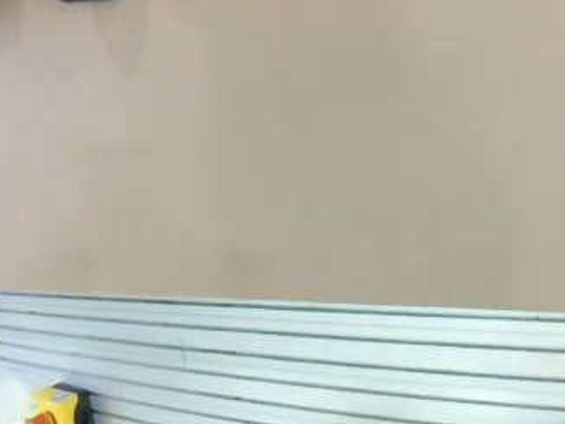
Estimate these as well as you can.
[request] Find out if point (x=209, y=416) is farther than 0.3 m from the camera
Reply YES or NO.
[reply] YES
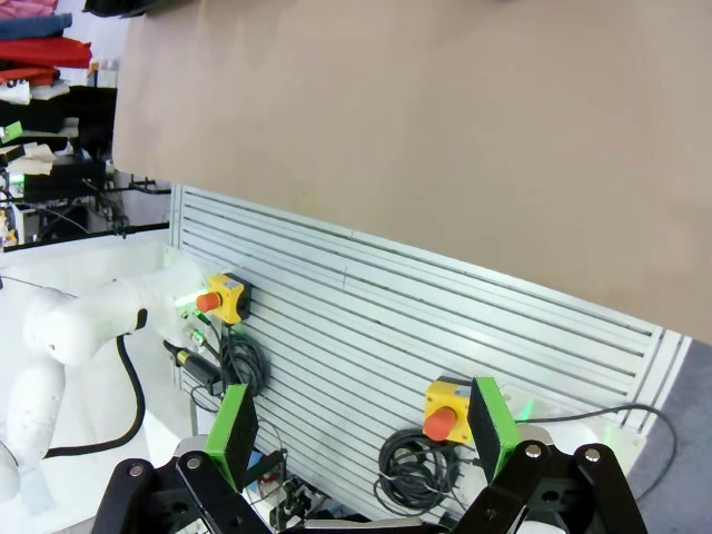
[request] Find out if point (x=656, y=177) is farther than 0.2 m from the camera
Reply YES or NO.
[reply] YES
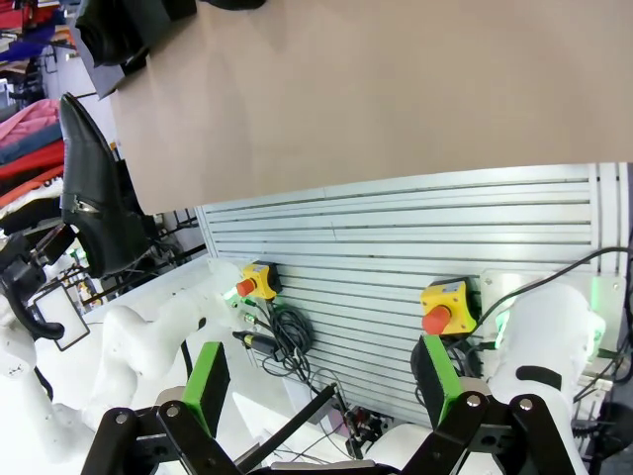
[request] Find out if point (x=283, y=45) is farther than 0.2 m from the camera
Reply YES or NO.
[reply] YES
